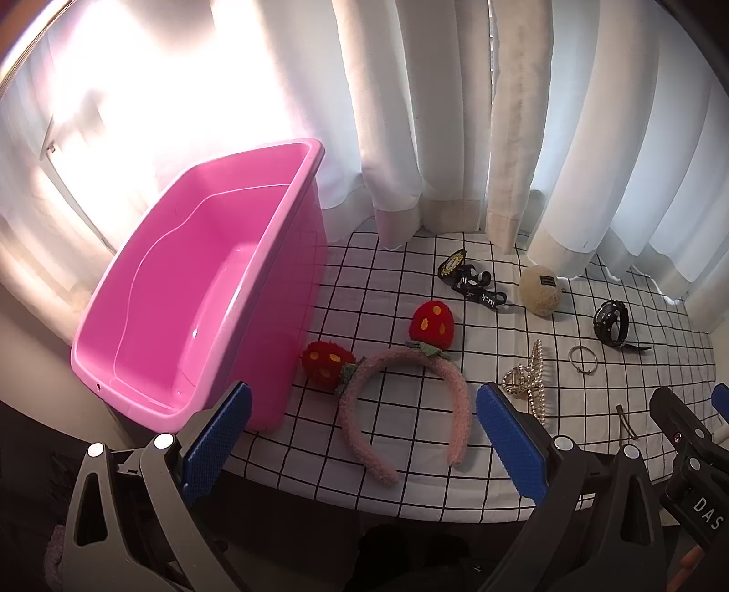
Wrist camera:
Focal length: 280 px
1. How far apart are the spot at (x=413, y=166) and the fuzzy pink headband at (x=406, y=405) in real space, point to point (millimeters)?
Around 309 millimeters.
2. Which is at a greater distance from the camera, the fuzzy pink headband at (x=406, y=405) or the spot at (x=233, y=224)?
The spot at (x=233, y=224), it's more distant.
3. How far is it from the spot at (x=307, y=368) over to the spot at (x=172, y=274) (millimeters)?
Estimated: 256 millimeters.
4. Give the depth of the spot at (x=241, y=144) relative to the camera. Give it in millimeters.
The camera is 395 millimeters from the spot at (x=241, y=144).
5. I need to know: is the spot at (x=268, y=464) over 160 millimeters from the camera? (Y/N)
Y.
